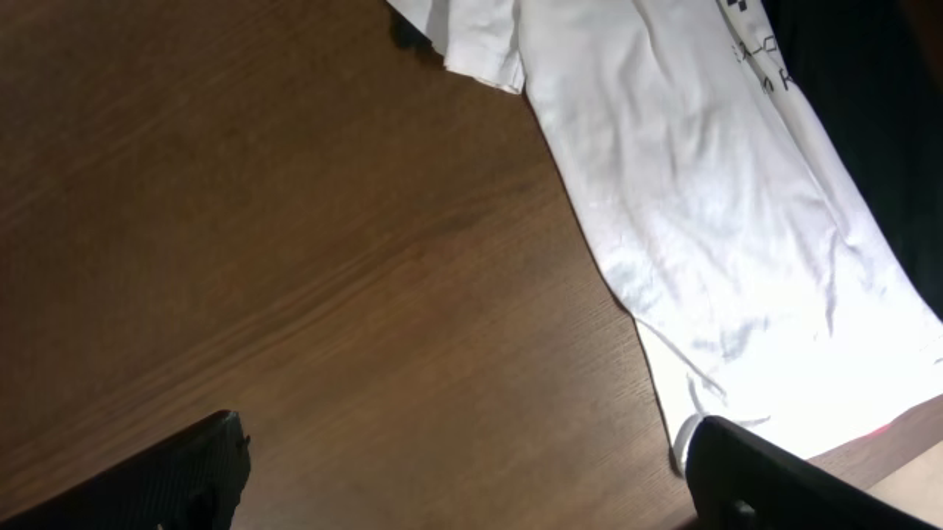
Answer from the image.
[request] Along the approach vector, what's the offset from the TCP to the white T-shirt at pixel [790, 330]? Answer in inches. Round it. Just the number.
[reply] 10
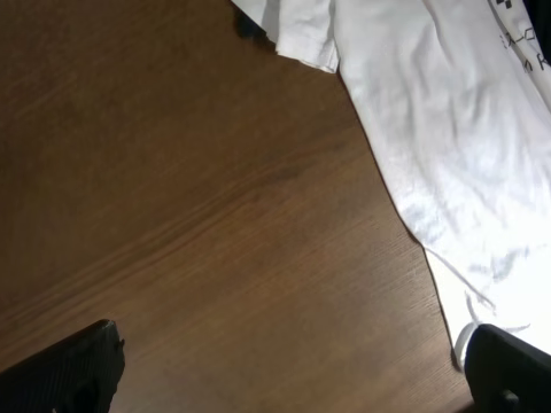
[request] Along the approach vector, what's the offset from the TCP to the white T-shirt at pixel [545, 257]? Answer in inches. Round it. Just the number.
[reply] 10
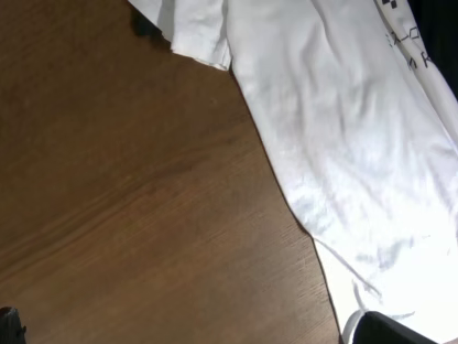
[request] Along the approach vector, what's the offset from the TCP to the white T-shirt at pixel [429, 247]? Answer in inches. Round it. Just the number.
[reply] 10
